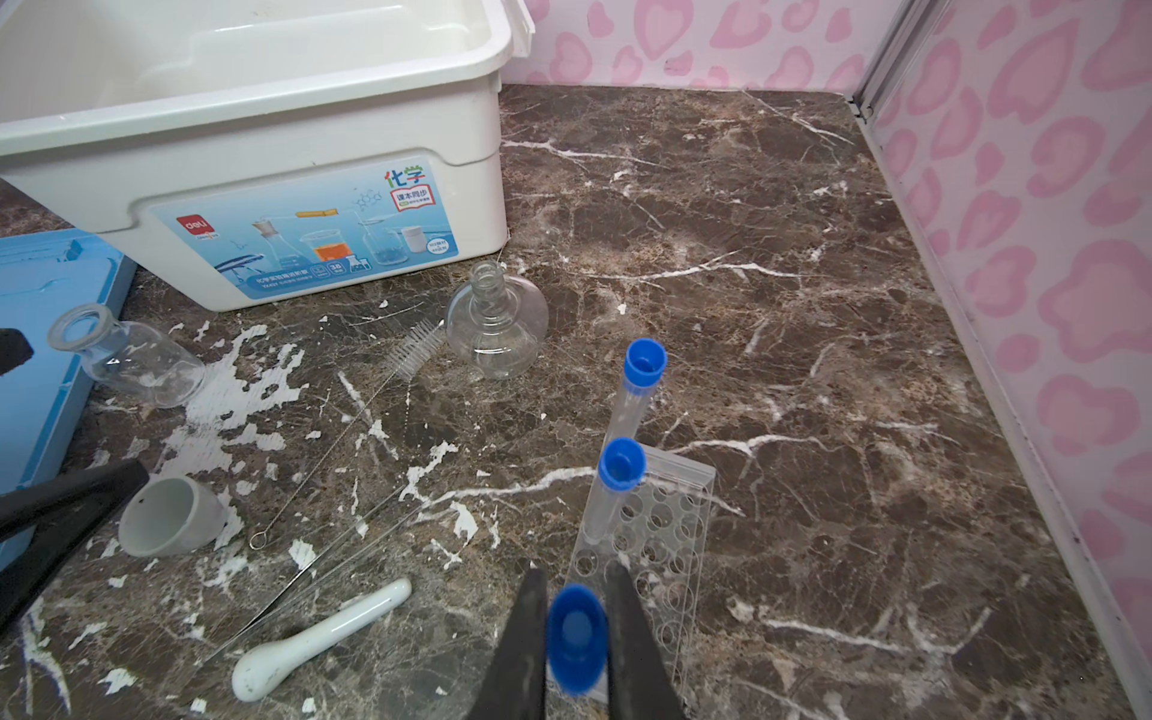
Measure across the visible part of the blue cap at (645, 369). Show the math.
Actual size ≈ 1.8 cm
Opposite edges: (645, 338), (645, 387)
Apparent size = 387 - 338 = 49 px
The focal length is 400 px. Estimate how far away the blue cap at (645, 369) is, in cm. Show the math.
Distance from the camera = focal length * actual size / apparent size = 400 * 1.8 / 49 = 14.7 cm
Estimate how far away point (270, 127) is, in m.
0.239
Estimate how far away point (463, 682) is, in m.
0.239
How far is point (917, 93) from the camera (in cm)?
49.8
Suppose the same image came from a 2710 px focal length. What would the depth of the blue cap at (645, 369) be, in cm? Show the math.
Distance from the camera = focal length * actual size / apparent size = 2710 * 1.8 / 49 = 99.6 cm
